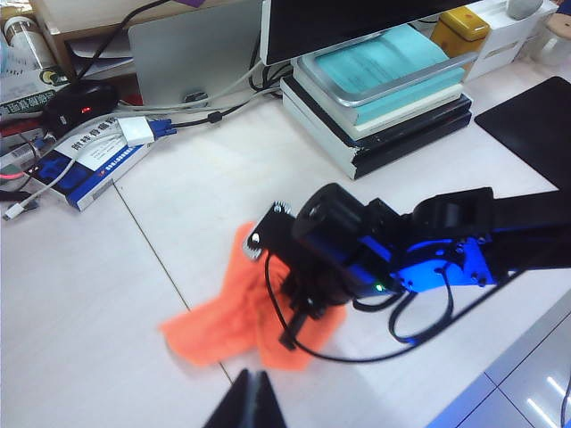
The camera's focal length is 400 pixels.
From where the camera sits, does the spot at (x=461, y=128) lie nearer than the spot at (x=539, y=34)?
yes
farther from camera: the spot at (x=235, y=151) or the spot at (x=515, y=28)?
the spot at (x=515, y=28)
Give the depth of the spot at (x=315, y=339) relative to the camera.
49.4 cm
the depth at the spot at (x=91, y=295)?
49.7 cm
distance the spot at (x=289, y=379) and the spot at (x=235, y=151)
36.8 cm
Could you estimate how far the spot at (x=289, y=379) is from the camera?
46.8 cm
